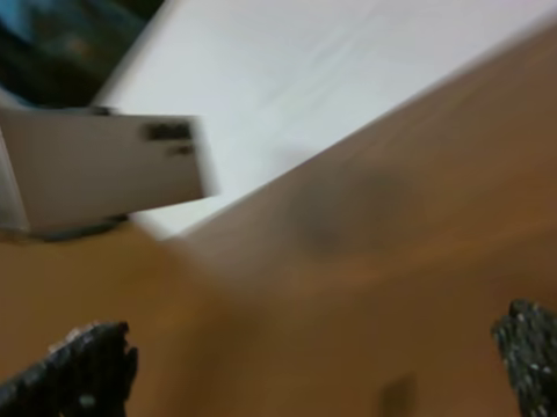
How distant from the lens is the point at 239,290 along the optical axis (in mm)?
556

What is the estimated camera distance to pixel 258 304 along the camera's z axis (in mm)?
488

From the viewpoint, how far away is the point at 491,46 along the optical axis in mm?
497

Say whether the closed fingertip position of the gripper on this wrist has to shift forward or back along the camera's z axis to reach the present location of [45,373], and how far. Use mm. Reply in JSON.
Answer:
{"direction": "back", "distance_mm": 22}

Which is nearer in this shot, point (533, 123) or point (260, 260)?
point (533, 123)

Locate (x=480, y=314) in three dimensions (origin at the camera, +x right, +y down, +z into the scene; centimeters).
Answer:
(14.3, 7.5, 25.7)

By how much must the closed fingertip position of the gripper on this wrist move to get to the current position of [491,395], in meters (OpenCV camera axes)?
(0.122, 0.078, 0.122)

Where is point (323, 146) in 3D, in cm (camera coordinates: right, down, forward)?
(8.6, -11.8, 71.5)

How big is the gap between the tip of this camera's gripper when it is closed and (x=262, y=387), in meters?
0.314

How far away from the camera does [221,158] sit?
829 mm

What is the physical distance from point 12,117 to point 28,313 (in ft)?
2.550

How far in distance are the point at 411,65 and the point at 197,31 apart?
0.354 m

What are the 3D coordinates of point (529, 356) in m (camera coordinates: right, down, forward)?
(0.052, 0.031, 0.074)

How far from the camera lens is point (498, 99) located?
0.414m

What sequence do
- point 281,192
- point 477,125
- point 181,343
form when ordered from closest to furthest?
point 477,125 < point 181,343 < point 281,192

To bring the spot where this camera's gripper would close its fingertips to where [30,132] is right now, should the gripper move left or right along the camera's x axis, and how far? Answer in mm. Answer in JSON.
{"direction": "left", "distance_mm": 194}

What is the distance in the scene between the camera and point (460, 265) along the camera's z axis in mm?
299

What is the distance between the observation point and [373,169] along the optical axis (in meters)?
0.514

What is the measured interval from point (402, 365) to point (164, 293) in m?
0.613

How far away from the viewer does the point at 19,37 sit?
828 mm

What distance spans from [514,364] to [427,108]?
50.2 cm

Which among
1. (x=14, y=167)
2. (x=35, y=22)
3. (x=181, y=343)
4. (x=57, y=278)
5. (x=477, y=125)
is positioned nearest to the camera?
(x=14, y=167)

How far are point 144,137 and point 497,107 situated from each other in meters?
0.371

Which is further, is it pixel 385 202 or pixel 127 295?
pixel 127 295

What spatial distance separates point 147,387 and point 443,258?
45.9cm

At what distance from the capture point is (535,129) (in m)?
0.339

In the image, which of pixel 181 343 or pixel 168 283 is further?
pixel 168 283
